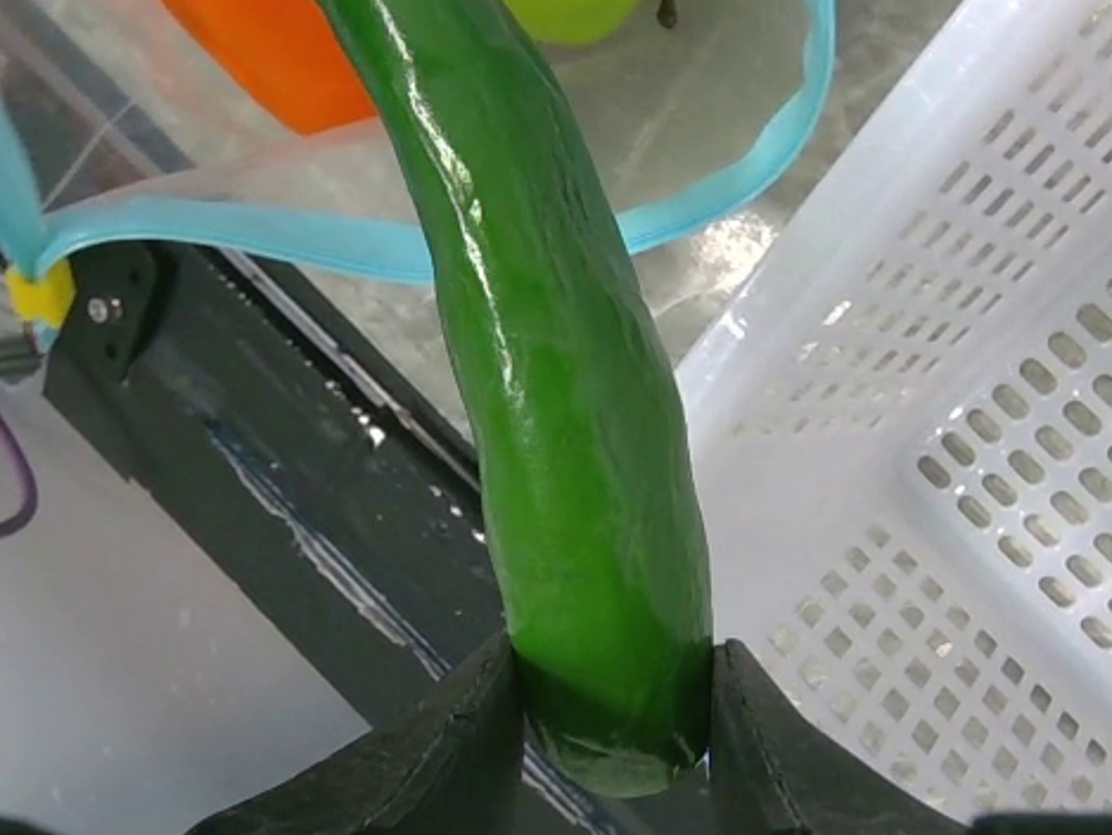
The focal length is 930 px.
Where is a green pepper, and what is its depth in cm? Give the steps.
Pixel: (560, 378)
Edges: (457, 390), (654, 329)
Size in the image = √((654 - 457)² + (390 - 329)²) = 206 px
Physical size ≈ 2.7 cm
Depth = focal length × physical size / size in the image = 930 × 2.7 / 206 = 12.2 cm
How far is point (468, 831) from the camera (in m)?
0.104
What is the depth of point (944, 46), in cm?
14.4
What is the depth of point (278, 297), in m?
0.368
